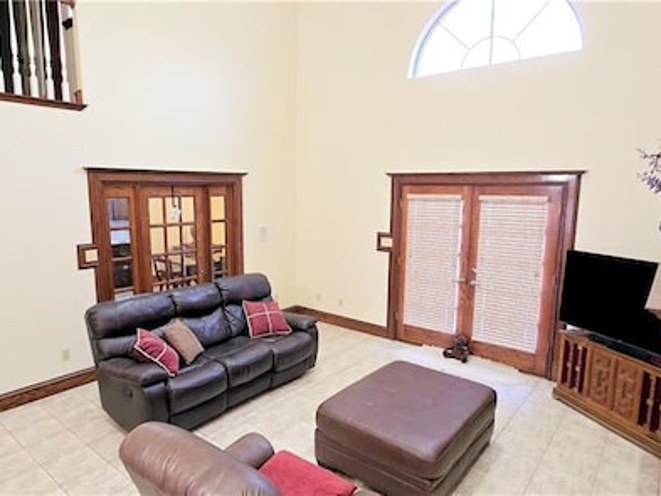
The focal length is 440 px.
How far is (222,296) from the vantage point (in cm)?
430

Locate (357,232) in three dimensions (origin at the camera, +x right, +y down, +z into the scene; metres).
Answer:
(0.32, -0.19, 5.59)

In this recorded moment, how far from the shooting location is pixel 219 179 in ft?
16.7

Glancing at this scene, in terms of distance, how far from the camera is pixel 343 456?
2.70m

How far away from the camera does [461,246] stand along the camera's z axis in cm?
483

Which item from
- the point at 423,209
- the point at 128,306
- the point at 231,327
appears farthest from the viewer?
the point at 423,209

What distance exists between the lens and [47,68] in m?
3.51

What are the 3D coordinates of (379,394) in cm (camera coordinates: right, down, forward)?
(31, 98, 297)

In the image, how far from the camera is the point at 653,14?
366 centimetres

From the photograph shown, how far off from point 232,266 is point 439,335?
2578mm

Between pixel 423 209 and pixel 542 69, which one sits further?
pixel 423 209

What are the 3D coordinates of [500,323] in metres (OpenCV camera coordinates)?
(1.73, 0.78, 4.69)

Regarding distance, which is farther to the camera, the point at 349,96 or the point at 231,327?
the point at 349,96

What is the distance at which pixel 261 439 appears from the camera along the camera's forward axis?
2.21 m

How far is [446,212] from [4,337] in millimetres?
4323

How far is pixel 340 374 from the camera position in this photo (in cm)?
441

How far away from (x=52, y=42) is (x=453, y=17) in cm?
396

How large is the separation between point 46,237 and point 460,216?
399 centimetres

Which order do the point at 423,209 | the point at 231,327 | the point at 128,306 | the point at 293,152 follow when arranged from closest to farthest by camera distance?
the point at 128,306
the point at 231,327
the point at 423,209
the point at 293,152

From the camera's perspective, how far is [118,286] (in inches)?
168

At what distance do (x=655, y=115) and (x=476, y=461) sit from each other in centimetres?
306

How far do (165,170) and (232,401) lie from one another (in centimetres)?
242

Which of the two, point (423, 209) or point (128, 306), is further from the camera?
point (423, 209)
